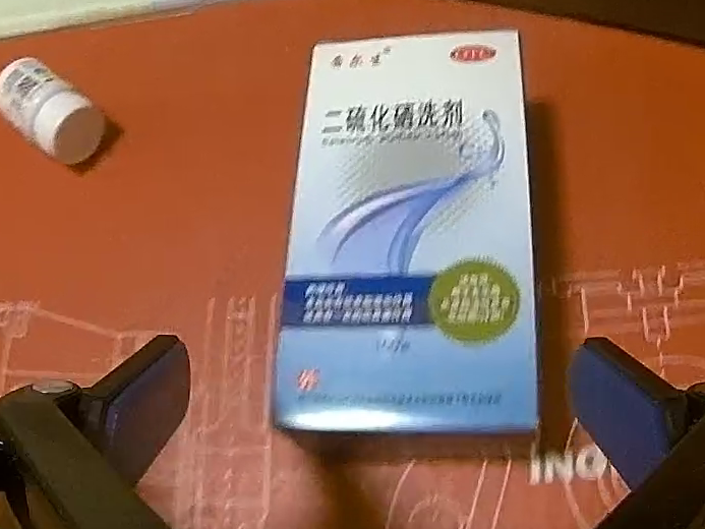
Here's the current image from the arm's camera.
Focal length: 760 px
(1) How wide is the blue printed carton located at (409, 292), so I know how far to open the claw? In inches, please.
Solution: Somewhere near 2.5 in.
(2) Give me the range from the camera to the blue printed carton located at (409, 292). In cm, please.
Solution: Around 18.7 cm.
